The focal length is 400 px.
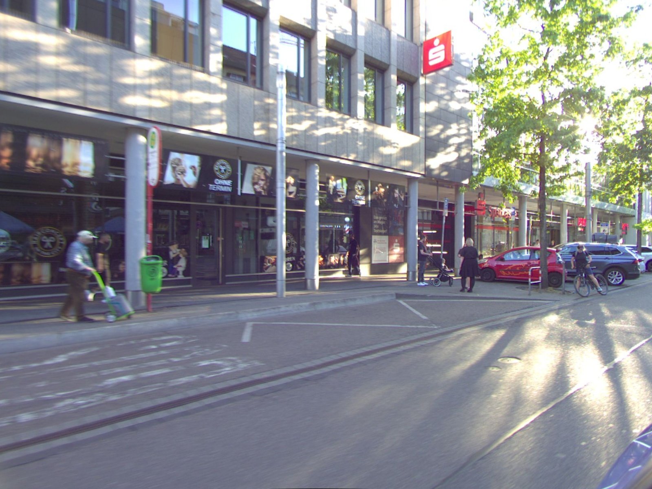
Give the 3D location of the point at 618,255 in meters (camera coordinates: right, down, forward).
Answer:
(11.80, 0.41, 16.49)

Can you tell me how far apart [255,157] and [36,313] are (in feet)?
22.3

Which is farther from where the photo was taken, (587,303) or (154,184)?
(587,303)

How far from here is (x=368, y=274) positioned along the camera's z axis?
17835mm

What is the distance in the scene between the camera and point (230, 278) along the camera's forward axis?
45.7 feet

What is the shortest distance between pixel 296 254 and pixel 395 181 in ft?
16.9

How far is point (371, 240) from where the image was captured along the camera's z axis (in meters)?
18.4

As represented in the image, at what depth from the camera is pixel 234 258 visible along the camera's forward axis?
15.9 meters

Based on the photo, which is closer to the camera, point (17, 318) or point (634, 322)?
point (17, 318)

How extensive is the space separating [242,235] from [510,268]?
33.8ft

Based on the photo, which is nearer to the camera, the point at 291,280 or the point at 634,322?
the point at 634,322

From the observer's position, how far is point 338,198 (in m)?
13.0

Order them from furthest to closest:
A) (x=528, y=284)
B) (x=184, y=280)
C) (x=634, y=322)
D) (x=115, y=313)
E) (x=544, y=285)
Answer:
(x=528, y=284) → (x=544, y=285) → (x=184, y=280) → (x=634, y=322) → (x=115, y=313)

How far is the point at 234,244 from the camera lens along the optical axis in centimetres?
1592

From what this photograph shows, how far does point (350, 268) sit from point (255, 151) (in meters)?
7.25

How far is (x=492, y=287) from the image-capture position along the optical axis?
1396cm

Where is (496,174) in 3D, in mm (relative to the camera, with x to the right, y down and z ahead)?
(6736, -2654, 15998)

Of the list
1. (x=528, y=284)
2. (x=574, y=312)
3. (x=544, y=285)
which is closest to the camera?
(x=574, y=312)

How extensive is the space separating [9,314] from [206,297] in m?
3.96

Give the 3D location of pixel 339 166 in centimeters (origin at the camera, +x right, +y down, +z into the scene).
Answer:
(46, -256, 1365)

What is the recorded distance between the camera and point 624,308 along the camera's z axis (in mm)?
9762

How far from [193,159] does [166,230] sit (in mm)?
9683

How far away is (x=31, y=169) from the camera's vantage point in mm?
7674
